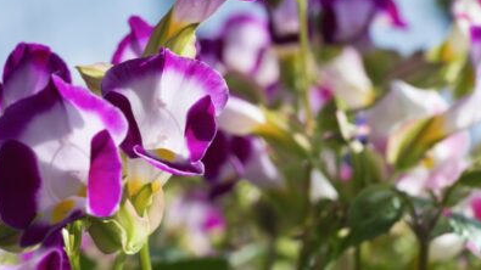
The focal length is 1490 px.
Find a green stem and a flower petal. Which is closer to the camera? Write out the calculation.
Green stem: at (305, 49), depth ≈ 32.8 cm
Flower petal: at (168, 108), depth ≈ 23.3 cm
Comparison: 23.3 < 32.8
Closer: flower petal
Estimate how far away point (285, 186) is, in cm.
33.5
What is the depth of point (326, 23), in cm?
35.5
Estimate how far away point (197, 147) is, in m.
0.23
